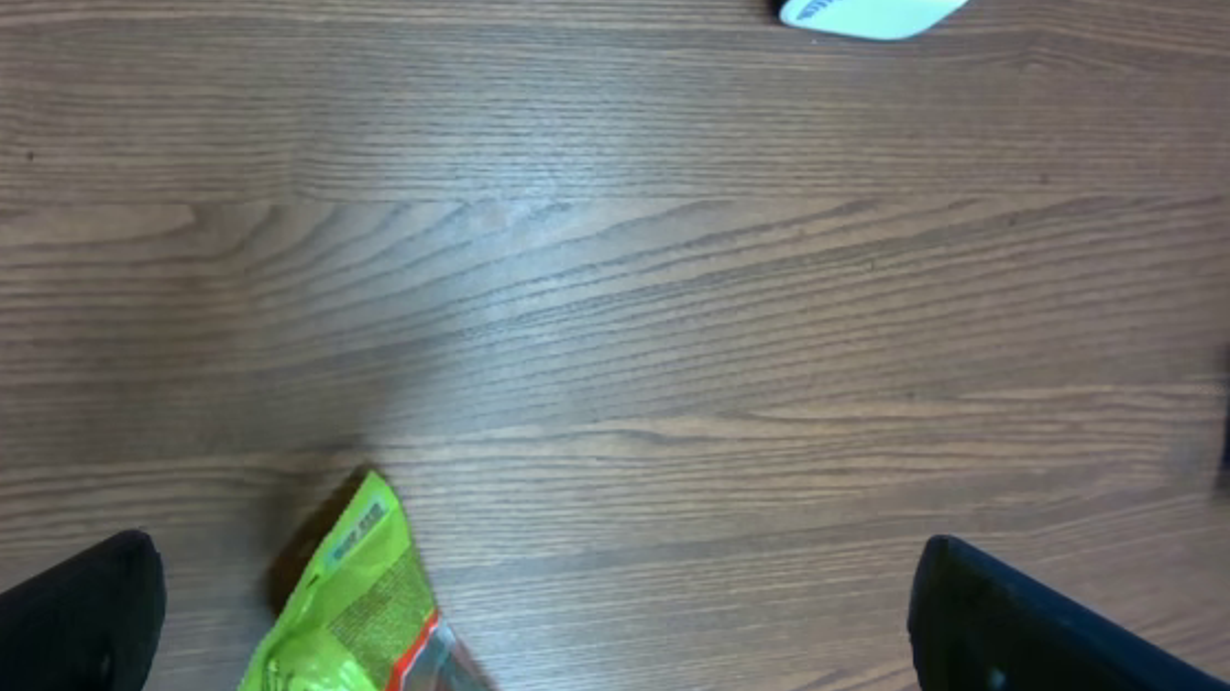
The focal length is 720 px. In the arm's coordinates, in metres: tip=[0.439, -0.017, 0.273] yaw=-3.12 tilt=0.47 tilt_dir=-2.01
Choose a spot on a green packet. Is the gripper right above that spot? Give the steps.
Green packet: pixel (361, 656)
Where the gripper would land: (409, 365)
Offset right in the image ~ -0.024 m
Offset up in the image ~ -0.120 m
Image right, in the arm's axes = (cos(yaw), sin(yaw)) = (cos(-3.12), sin(-3.12)) = (-1.000, -0.022)
Image up, in the arm's axes = (-sin(yaw), cos(yaw)) = (0.022, -1.000)
Move = offset right * image right + offset up * image up = -0.024 * (-1.000, -0.022) + (-0.120) * (0.022, -1.000) = (0.021, 0.121) m
Target = tip + move = (0.439, -0.017) + (0.021, 0.121) = (0.460, 0.104) m
Length of the move = sqrt(0.021**2 + 0.121**2) = 0.123 m
Lined up (within 0.02 m)? 0.123 >= 0.02, so no
